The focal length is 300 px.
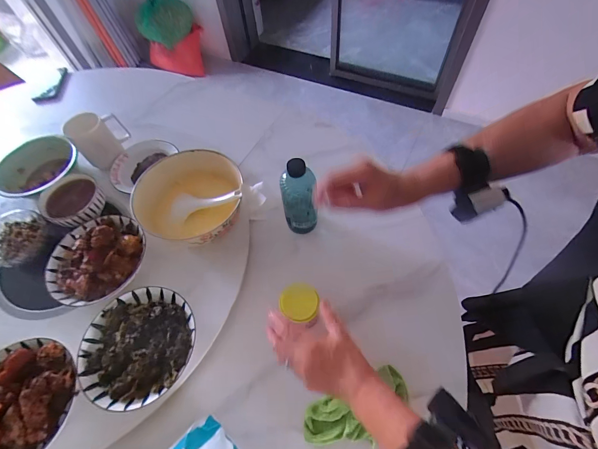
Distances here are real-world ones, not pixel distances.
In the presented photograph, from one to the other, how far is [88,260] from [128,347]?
184mm

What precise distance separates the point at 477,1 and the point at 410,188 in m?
1.53

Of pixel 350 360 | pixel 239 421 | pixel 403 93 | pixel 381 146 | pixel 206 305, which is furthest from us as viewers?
pixel 403 93

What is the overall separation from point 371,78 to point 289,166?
2.04 metres

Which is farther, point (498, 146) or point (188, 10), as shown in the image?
point (188, 10)

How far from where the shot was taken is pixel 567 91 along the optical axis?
1.213ft

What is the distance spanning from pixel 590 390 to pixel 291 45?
2.63 metres

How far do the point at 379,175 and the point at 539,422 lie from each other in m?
0.38

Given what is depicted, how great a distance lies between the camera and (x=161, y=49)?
7.515 feet

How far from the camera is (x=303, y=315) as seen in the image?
47.2cm

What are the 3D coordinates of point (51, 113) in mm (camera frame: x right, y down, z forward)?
(-800, -360, 977)

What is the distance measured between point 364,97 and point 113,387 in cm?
208.0

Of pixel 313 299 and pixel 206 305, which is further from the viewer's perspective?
pixel 206 305

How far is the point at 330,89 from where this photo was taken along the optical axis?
2154mm

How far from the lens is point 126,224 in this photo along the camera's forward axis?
593 mm

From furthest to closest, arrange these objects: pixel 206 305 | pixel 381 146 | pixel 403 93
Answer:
1. pixel 403 93
2. pixel 381 146
3. pixel 206 305

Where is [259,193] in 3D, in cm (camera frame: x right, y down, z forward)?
(-8.6, -6.9, 66.9)

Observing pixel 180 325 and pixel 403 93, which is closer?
pixel 180 325

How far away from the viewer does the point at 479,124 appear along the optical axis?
1.88 metres

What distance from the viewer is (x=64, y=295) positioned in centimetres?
52.6

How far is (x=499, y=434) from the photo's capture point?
588 mm

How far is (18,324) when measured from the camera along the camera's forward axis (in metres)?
0.55

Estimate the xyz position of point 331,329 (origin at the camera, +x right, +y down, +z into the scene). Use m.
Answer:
(0.046, 0.148, 0.424)
